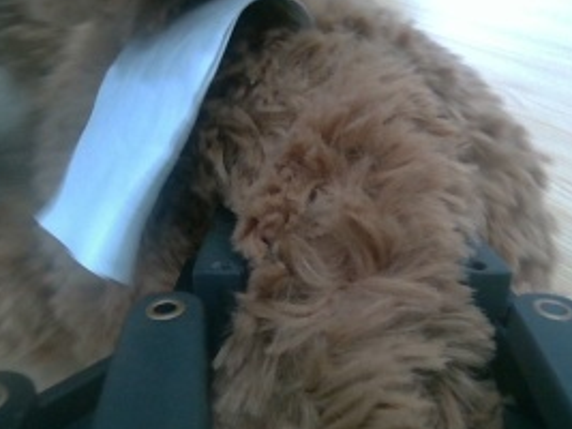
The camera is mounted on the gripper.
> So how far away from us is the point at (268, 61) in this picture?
About 93 mm from the camera.
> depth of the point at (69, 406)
Approximately 62 mm.
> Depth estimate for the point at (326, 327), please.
Roughly 71 mm.
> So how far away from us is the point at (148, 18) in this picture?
97 mm or so.
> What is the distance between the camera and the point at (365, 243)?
Its depth is about 77 mm.
